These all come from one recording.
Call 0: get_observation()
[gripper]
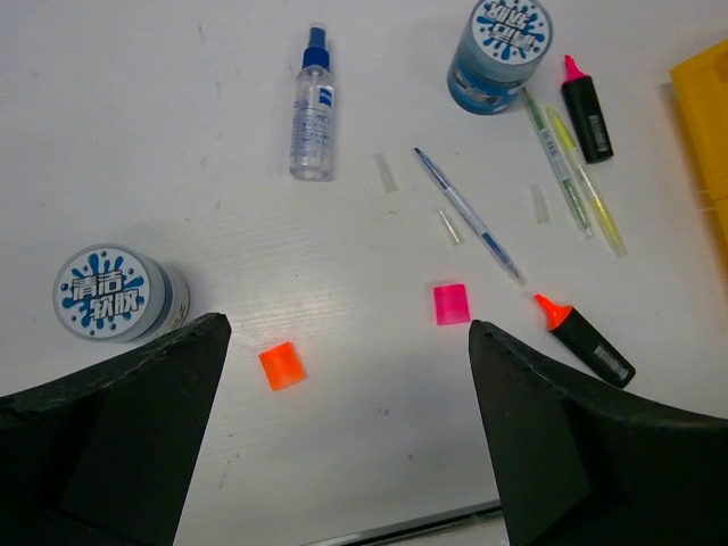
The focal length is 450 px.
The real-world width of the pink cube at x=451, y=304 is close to 2.8 centimeters.
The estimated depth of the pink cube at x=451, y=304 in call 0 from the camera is 35.7 centimeters.
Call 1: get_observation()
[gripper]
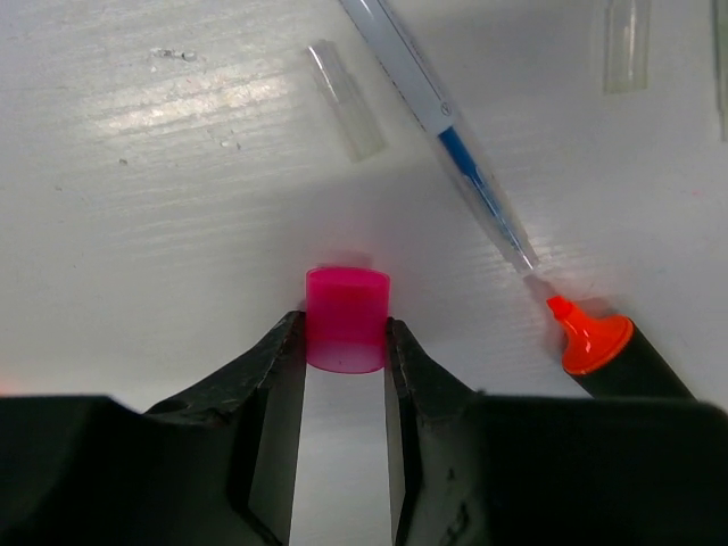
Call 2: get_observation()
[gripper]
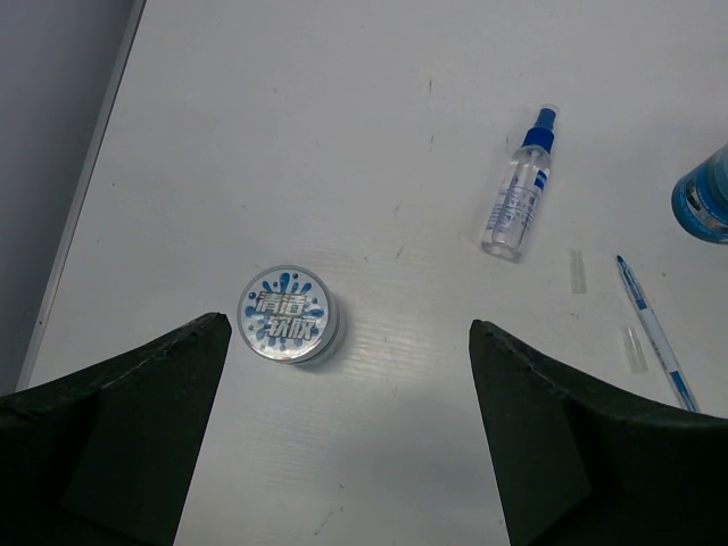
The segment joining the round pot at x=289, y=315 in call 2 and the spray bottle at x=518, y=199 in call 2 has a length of 19.0 centimeters.
